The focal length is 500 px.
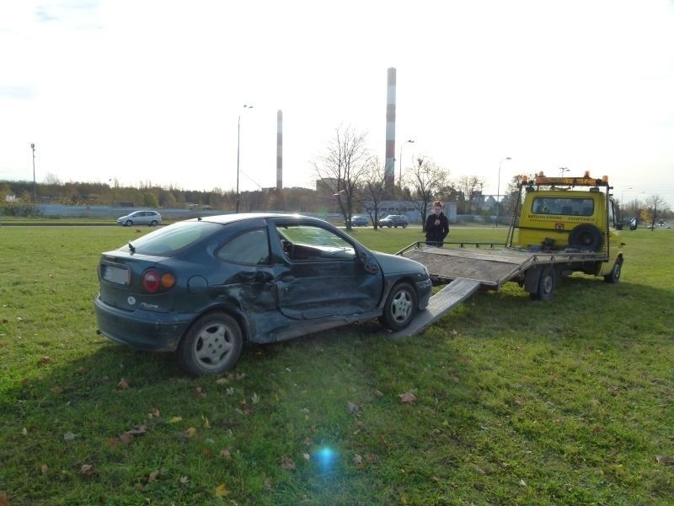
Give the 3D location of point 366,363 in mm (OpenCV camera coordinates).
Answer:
(295, 1123, 5098)

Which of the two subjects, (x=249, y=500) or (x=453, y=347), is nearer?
(x=249, y=500)

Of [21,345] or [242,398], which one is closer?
[242,398]

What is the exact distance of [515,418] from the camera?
13.2 feet

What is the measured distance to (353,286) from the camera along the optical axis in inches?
224

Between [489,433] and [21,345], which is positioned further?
[21,345]

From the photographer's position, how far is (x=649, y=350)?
606 cm

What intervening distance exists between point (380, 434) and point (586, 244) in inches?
337

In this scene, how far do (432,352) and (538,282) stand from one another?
3.97 metres

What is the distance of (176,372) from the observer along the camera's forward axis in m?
4.58

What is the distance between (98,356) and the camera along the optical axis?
16.4 feet

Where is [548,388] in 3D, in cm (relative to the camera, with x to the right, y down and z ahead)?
(198, 126, 470)

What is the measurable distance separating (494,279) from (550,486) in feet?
16.0

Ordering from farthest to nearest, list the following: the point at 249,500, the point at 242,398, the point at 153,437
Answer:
the point at 242,398 > the point at 153,437 > the point at 249,500

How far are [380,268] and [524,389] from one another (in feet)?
6.86

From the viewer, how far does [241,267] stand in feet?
15.4

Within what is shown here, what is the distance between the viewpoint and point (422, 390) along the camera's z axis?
4469mm

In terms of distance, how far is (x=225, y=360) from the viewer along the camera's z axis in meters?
4.59

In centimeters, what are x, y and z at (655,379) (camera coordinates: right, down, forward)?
(323, 127, 509)

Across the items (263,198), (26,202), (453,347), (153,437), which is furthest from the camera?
(263,198)

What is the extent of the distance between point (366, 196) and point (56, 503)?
141 ft

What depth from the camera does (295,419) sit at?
151 inches

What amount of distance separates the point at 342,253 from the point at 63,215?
165 feet
